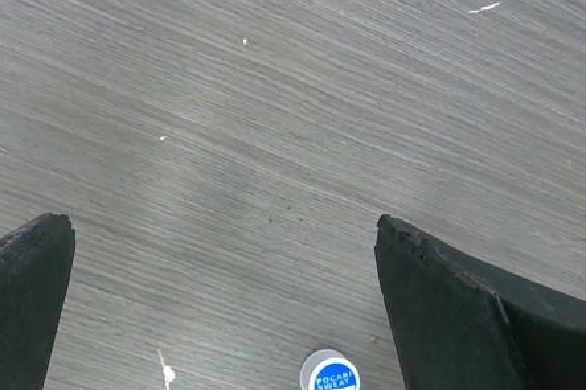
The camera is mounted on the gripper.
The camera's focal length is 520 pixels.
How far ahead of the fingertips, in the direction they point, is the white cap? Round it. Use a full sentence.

The along-axis distance from the fingertips to the white cap works out to 1 centimetre.

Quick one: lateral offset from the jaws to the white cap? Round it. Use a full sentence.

The TCP must translate sideways to align with the white cap, by 5 centimetres right.

